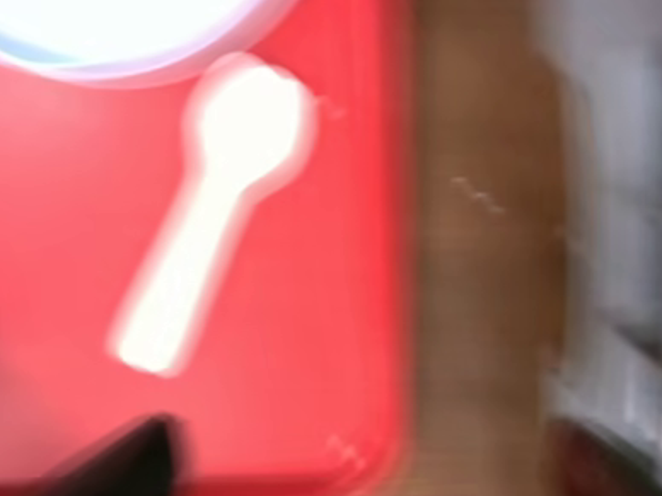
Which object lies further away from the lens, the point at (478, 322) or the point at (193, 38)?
the point at (478, 322)
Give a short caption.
White spoon on a red tray
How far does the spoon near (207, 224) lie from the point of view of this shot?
26 cm
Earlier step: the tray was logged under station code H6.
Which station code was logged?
The tray was logged under station code H6.
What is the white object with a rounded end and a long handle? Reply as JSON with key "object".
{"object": "spoon"}
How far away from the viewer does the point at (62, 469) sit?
31 cm
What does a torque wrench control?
How tightly a bolt is turned
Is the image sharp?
No, it's quite blurry
